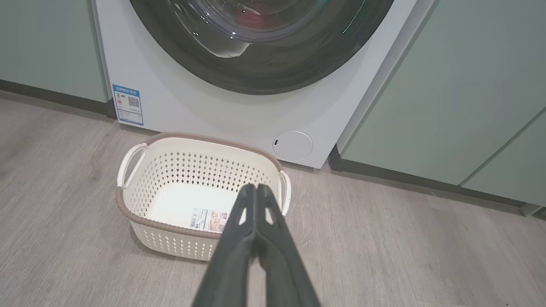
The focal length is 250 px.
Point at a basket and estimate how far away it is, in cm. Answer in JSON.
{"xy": [193, 169], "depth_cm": 61.9}
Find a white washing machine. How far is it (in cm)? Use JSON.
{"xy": [243, 62], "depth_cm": 52.7}
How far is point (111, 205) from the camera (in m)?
0.574
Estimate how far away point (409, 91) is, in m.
0.581
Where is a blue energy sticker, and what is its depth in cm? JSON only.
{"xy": [127, 95], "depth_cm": 65.8}
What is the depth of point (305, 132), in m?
0.687
